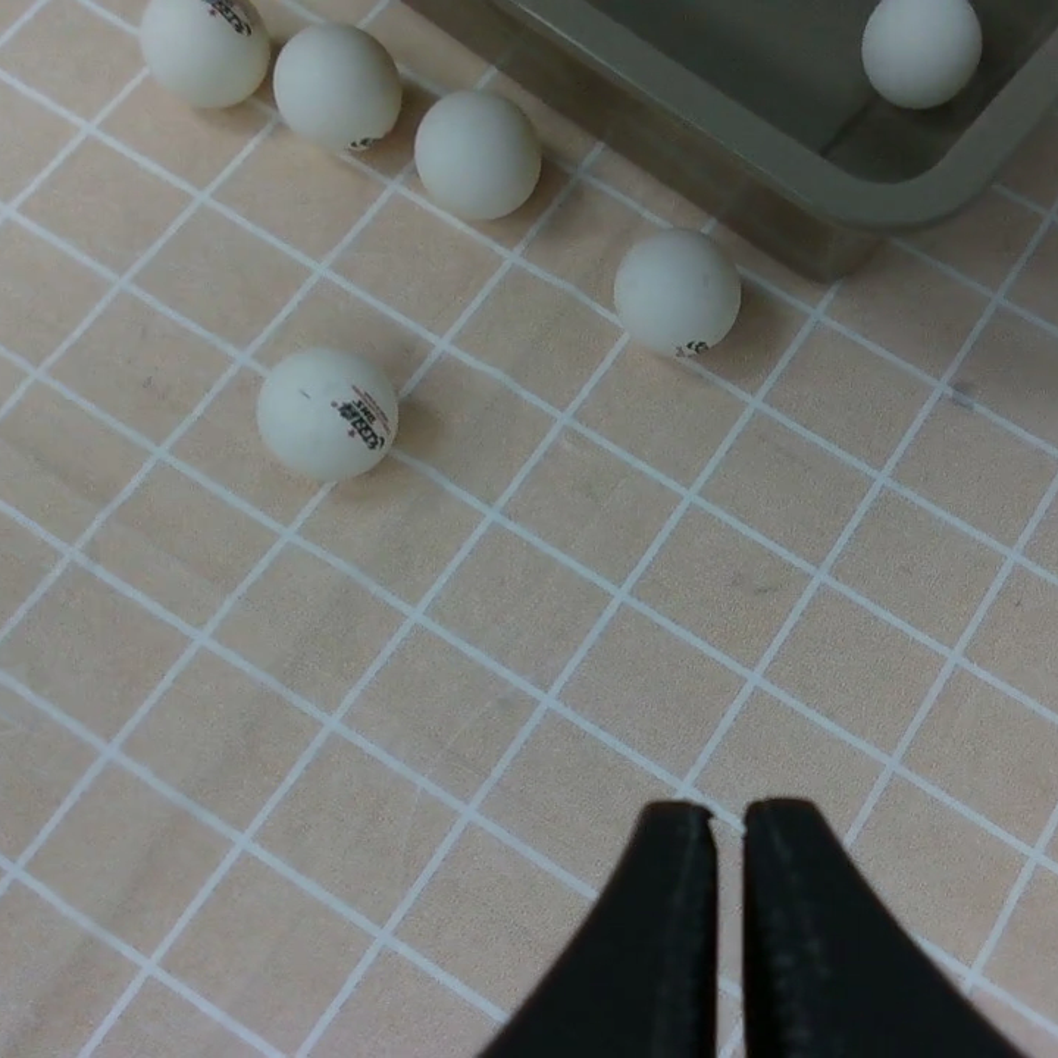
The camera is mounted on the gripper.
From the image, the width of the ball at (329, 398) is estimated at 3.9 centimetres.
